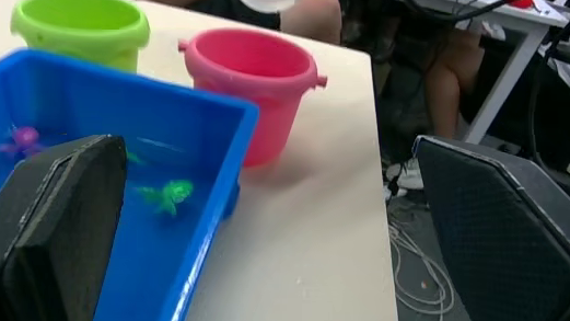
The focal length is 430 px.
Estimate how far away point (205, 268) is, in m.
0.278
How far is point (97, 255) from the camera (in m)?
0.077
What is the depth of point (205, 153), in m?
0.324
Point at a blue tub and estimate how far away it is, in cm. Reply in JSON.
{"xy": [187, 134], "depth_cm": 32.0}
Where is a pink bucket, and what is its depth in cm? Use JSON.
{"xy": [231, 54], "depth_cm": 39.2}
